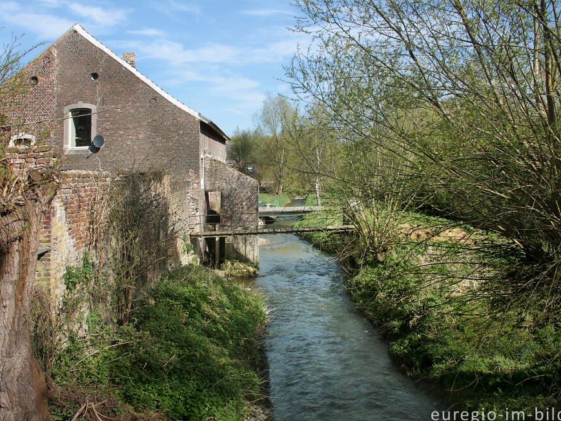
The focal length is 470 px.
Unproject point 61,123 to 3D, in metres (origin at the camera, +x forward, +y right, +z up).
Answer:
(16.44, -7.79, 3.10)

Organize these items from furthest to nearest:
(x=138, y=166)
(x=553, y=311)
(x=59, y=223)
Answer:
(x=138, y=166) > (x=59, y=223) > (x=553, y=311)

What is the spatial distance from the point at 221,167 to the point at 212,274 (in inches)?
296

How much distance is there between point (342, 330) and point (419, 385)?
10.9ft

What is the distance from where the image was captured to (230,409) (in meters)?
6.40

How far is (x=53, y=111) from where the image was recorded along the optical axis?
56.2 ft

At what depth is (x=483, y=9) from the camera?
5269 mm

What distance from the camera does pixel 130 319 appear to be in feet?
26.7

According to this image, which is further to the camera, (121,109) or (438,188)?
(121,109)

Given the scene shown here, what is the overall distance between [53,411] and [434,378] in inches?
240

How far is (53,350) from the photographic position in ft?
18.4

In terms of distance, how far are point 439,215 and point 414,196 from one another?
0.87 meters

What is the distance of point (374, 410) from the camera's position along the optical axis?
760cm

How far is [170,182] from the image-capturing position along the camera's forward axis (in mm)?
12462

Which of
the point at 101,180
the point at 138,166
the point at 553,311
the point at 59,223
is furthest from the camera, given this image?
the point at 138,166

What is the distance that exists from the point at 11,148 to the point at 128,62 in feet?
52.7

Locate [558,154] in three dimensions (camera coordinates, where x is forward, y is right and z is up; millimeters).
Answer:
(5050, 2959, 596)

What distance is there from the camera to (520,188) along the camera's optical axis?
5.37m

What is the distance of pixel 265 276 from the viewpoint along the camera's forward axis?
1849cm

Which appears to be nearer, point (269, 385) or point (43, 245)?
point (43, 245)

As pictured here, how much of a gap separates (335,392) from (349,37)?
588cm

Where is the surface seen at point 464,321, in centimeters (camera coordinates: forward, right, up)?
(696, 271, -164)

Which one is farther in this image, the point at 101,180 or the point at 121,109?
the point at 121,109
